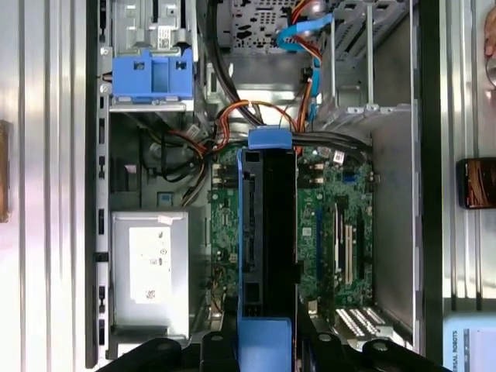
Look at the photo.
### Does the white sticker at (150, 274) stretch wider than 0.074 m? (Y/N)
N.

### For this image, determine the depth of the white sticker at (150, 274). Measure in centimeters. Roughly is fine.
Approximately 32 cm.

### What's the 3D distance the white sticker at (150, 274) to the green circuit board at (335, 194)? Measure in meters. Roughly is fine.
That's roughly 0.28 m.

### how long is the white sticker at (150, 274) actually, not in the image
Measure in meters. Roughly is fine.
Somewhere around 0.08 m.

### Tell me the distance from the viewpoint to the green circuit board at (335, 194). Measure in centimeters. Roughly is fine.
Approximately 46 cm.

